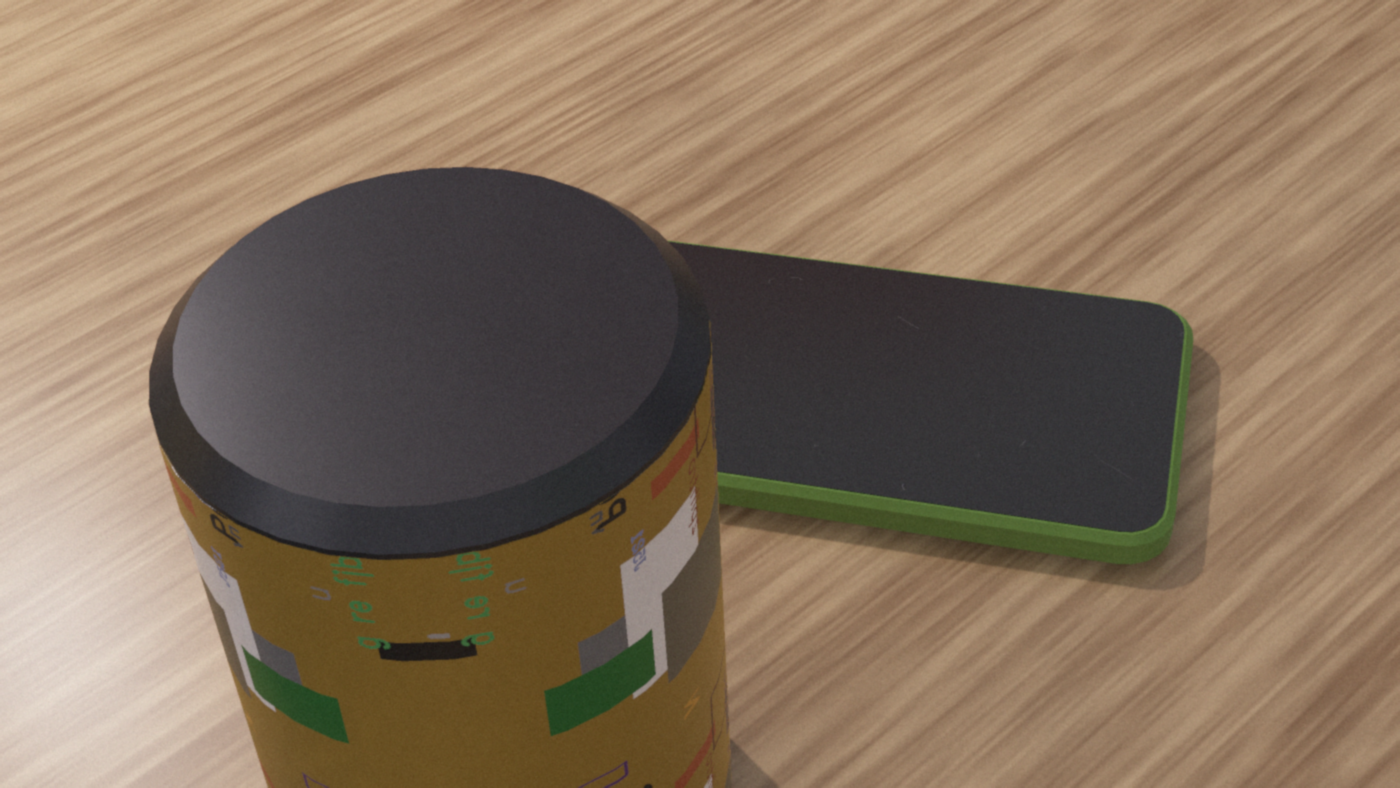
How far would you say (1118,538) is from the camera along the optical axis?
1.215 ft

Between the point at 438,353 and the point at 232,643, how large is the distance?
0.168 ft

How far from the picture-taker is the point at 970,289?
0.420m

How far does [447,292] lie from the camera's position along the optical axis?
27.0 centimetres

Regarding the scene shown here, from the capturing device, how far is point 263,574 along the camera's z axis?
25.2 cm

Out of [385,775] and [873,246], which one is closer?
[385,775]

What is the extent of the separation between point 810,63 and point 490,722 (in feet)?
0.871

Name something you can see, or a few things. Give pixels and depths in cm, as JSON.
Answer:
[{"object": "phone", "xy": [946, 403], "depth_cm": 39.6}]

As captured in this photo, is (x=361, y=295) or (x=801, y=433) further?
(x=801, y=433)

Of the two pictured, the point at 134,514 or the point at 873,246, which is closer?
the point at 134,514

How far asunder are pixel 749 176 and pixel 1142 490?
0.130 metres

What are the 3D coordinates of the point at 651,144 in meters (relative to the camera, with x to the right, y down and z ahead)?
(-0.011, -0.058, 0.473)

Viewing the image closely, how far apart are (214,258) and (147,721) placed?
0.127 meters

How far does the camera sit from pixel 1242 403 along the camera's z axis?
405 millimetres

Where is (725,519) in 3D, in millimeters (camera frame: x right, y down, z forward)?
(5, 24, 387)

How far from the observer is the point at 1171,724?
349 mm

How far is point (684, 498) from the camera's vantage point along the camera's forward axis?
0.265 metres

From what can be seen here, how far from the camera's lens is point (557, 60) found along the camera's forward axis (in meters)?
0.499
